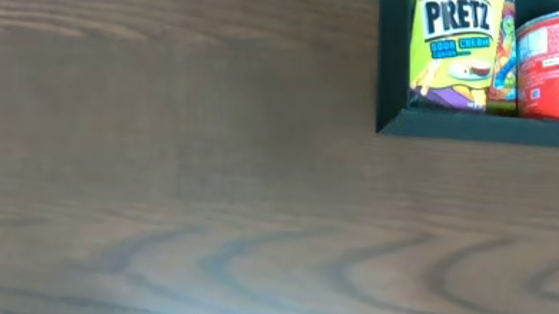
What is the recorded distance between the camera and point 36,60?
1.483 ft

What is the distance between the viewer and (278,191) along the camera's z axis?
44.3 centimetres

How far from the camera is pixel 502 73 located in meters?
0.433

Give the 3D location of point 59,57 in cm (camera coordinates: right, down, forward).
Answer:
(-21.4, -9.6, 45.4)

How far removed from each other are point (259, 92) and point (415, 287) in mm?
241

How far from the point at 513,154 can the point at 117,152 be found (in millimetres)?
389

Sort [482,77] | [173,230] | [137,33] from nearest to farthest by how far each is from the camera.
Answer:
[482,77], [173,230], [137,33]

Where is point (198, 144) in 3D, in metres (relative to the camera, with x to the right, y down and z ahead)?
(-0.078, -0.011, 0.446)

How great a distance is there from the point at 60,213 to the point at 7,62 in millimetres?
158

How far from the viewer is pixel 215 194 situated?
0.438 m

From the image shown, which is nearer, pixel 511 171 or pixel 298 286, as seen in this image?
pixel 298 286

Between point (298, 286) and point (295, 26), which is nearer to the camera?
point (298, 286)

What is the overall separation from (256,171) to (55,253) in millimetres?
200

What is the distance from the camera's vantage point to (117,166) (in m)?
0.437

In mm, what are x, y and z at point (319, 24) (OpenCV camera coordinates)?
(40, -133, 480)

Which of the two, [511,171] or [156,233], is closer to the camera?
[156,233]

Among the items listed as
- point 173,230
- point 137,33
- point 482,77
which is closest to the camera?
point 482,77

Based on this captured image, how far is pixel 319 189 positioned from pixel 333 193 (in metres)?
0.014

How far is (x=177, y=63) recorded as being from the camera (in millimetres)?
461

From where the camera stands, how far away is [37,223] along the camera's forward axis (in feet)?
1.382

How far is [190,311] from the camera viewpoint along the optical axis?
415mm

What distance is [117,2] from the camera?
46.9cm

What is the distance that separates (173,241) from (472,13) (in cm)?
33.1
